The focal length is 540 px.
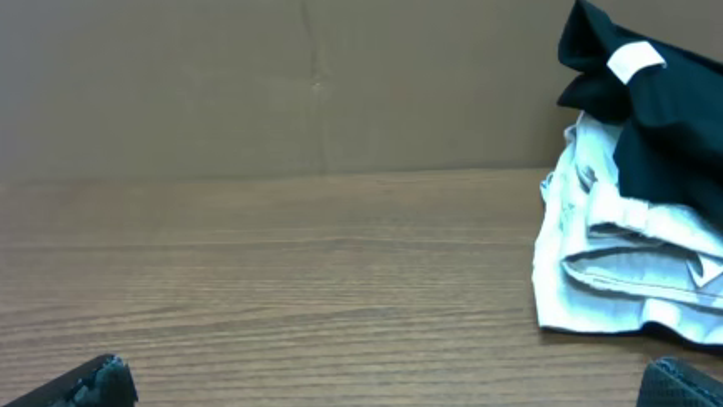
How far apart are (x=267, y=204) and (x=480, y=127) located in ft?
0.821

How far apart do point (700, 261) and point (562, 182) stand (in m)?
0.150

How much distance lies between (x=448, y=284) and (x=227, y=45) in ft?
1.150

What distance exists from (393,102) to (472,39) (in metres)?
0.108

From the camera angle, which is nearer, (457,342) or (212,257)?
(457,342)

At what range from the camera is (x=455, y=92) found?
1.906 feet

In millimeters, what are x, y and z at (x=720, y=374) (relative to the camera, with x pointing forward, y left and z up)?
(320, -218, -104)

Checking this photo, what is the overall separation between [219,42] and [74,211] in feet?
0.820

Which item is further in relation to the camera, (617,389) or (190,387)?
(190,387)

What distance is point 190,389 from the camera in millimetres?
356

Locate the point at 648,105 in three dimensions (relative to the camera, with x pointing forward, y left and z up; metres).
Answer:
(0.333, -0.183, 0.062)

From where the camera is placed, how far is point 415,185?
0.593m

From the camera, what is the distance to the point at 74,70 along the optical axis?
61.8 cm

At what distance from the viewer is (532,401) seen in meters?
0.318

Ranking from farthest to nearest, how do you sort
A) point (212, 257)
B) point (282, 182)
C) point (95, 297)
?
point (282, 182), point (212, 257), point (95, 297)

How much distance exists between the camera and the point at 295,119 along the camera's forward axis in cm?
61.8

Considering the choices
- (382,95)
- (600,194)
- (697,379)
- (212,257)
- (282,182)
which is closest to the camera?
(697,379)

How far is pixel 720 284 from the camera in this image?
30.8cm

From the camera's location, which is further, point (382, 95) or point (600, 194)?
point (382, 95)

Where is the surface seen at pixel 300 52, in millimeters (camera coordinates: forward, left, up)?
(577, 64, 161)

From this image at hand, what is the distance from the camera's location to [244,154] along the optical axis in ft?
2.131

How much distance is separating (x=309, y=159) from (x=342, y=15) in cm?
17.3

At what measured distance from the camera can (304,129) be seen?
0.623m
